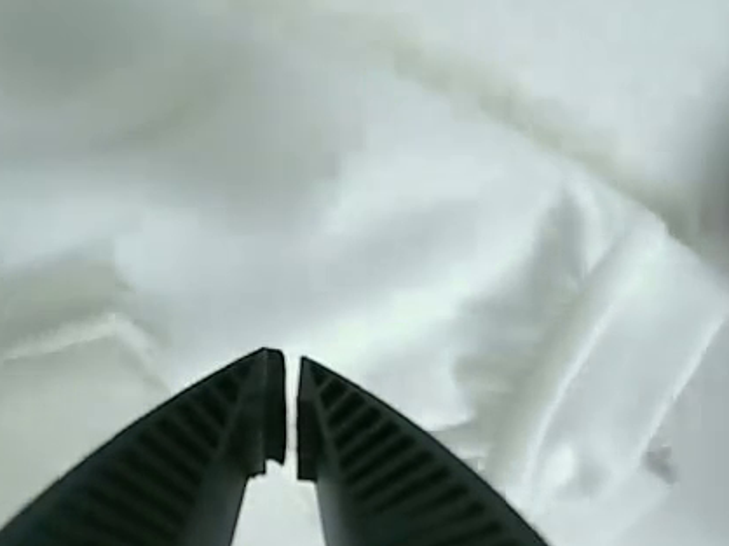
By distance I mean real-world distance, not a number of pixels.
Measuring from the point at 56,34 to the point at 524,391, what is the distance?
12.0 cm

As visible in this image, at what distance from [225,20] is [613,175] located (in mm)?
83

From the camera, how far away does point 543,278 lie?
0.167 meters

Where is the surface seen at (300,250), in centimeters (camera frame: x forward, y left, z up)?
(16.2, 1.3, 0.5)

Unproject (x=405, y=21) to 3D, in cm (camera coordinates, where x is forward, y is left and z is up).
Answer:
(15.1, -0.8, 4.8)

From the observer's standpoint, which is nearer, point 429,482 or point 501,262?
point 429,482

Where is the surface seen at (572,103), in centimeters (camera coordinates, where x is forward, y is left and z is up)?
(15.8, -4.1, 3.4)

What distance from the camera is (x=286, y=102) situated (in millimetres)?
154

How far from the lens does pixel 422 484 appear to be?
10.1 centimetres

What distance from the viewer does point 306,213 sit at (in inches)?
6.29

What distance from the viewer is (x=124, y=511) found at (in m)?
0.092

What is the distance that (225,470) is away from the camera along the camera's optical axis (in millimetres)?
107

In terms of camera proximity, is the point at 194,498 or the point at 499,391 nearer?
the point at 194,498

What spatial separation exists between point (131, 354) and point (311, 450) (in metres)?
0.063

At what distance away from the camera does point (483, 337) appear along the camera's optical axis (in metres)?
0.170

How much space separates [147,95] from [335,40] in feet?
0.125

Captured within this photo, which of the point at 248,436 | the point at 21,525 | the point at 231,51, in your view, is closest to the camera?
the point at 21,525

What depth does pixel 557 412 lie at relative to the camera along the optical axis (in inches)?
6.90

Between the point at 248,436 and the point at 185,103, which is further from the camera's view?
the point at 185,103

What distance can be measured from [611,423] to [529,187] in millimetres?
57

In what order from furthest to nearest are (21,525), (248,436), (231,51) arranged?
(231,51), (248,436), (21,525)

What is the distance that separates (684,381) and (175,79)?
12.5 cm

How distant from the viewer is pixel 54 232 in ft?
0.516
